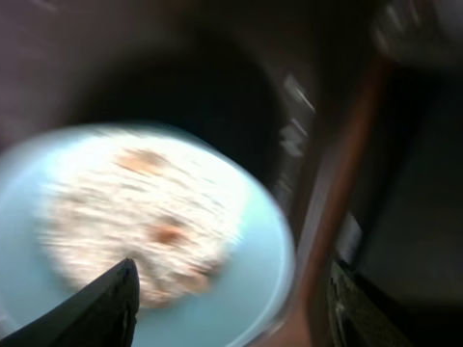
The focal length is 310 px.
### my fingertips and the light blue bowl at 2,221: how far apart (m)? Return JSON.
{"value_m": 0.119}

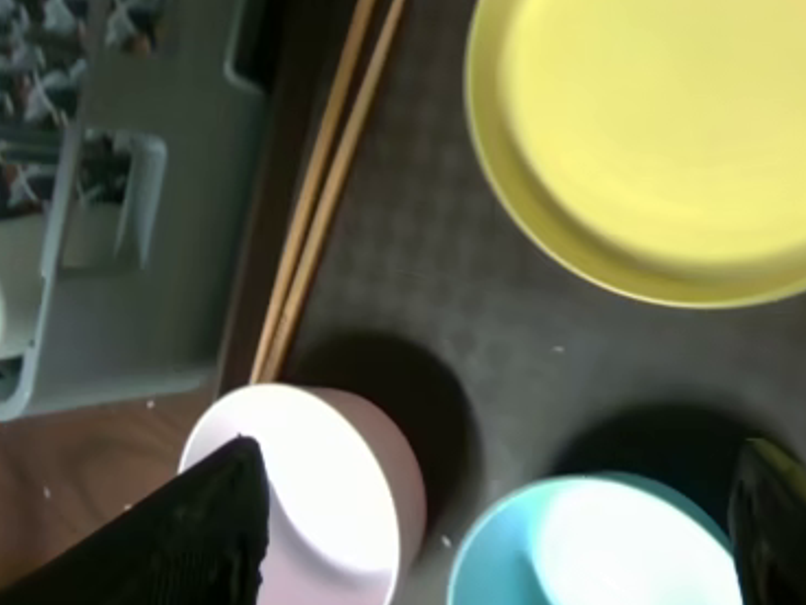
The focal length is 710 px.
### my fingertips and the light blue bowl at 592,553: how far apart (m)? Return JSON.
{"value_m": 0.221}

